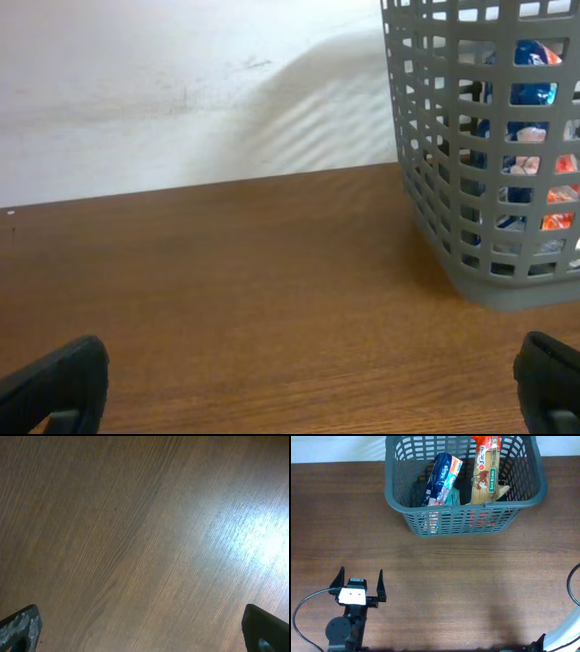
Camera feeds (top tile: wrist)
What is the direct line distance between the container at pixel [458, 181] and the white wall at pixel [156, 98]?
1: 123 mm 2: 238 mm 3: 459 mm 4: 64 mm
3: 459 mm
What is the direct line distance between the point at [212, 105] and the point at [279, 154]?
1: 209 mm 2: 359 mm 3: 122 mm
3: 122 mm
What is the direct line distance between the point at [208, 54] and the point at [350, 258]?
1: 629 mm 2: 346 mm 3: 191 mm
2: 346 mm
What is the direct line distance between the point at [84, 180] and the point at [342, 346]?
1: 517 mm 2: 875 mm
1: 517 mm
